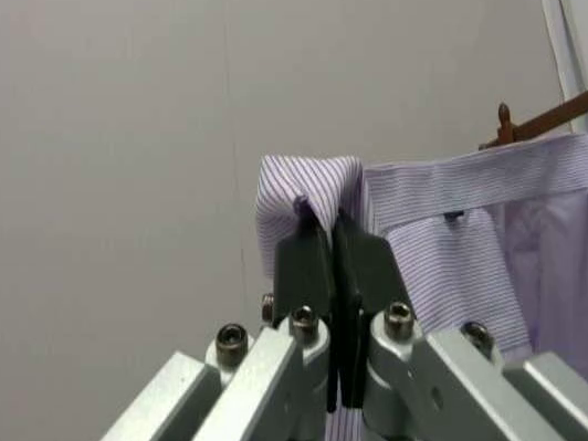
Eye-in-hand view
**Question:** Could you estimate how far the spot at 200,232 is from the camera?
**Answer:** I'd say 671 mm.

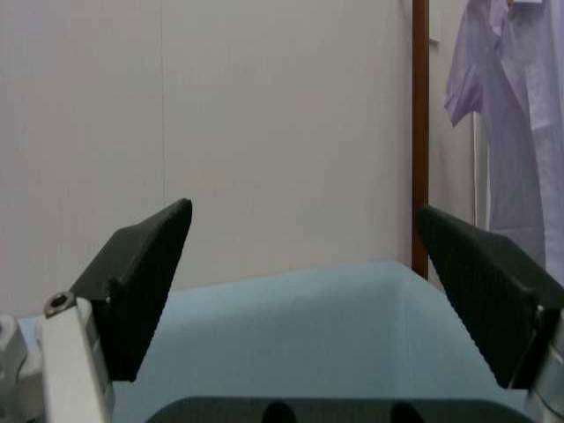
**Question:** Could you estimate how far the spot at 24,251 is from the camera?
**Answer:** I'd say 441 mm.

